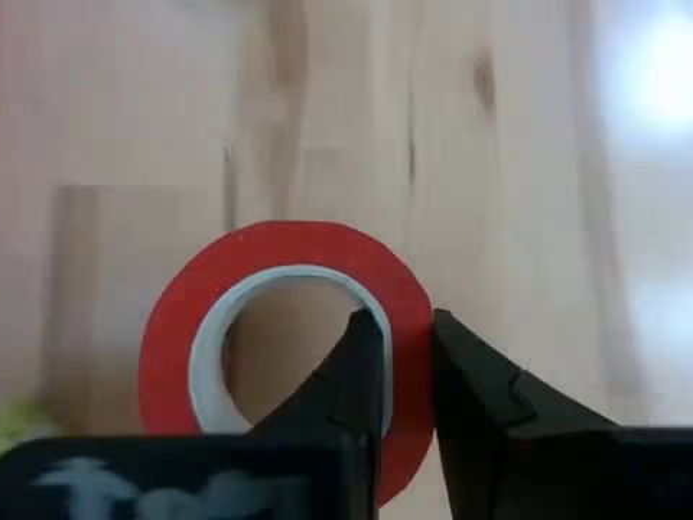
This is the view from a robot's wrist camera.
[INFO] more distant: the red tape at 286,240 or the spot at 406,227: the spot at 406,227
[INFO] more distant: the spot at 586,81 or the spot at 184,29: the spot at 586,81
[INFO] more distant: the spot at 217,189 or the spot at 482,41: the spot at 482,41
[INFO] the spot at 586,395 camera distance: 15.2 cm
[INFO] the spot at 498,100 camera depth: 16.1 cm
